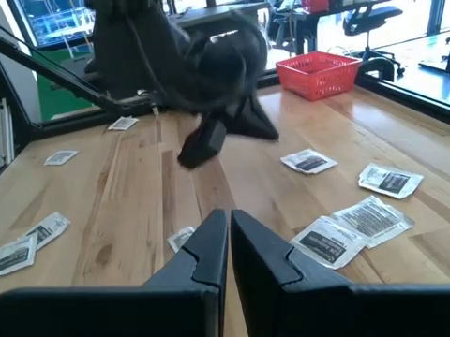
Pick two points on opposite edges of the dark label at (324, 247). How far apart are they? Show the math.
Actual size ≈ 3.5 cm
Endpoints: (306, 235), (339, 257)
Apparent size = √((339 - 306)² + (257 - 235)²) = 40 px
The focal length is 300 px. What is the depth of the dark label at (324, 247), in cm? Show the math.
Depth = focal length × actual size / apparent size = 300 × 3.5 / 40 = 26.2 cm
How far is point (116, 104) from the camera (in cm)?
70.8
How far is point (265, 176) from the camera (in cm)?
39.6
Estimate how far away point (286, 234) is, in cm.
30.0
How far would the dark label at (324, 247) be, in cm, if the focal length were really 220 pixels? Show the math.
Depth = focal length × actual size / apparent size = 220 × 3.5 / 40 = 19.2 cm
